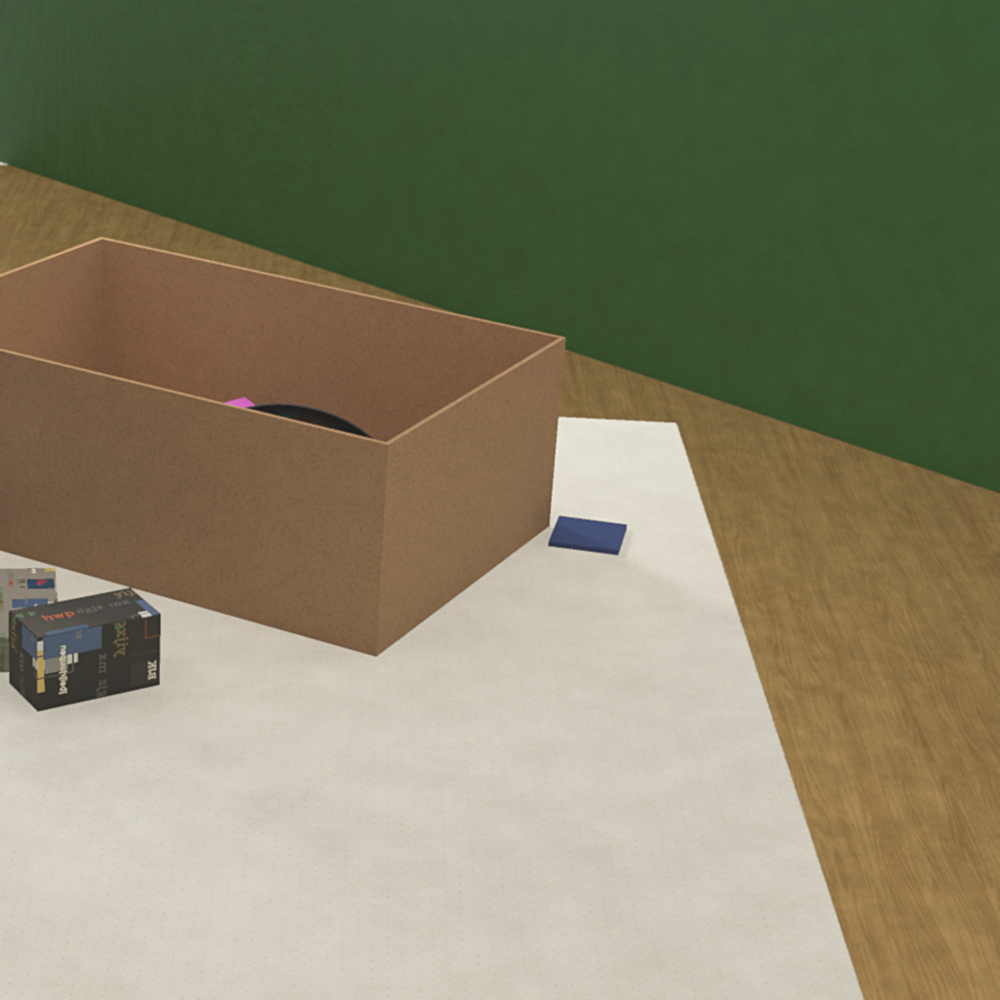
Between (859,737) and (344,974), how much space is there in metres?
2.323

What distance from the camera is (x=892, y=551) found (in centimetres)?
476.8

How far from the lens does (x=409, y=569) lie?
2.325 metres

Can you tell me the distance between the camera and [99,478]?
2383 millimetres

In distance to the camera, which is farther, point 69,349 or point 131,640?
point 69,349

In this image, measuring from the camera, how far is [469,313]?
599.7 centimetres

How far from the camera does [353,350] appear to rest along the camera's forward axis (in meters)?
2.675

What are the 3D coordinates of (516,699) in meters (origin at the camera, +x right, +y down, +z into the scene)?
(0.016, 0.188, 2.238)

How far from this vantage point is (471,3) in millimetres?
5745

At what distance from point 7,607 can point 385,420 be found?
0.575 metres

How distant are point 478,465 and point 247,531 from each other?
0.834 ft

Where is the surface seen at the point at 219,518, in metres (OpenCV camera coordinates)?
(-0.275, 0.018, 2.332)

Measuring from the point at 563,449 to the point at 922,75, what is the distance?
7.932 ft

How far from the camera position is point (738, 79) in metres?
5.292

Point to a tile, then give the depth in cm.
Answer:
(587, 535), 260.4 cm

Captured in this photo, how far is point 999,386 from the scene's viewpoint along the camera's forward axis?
16.559 ft

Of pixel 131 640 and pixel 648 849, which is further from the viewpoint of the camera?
pixel 131 640

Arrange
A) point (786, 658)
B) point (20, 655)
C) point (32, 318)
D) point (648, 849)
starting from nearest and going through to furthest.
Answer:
point (648, 849) → point (20, 655) → point (32, 318) → point (786, 658)
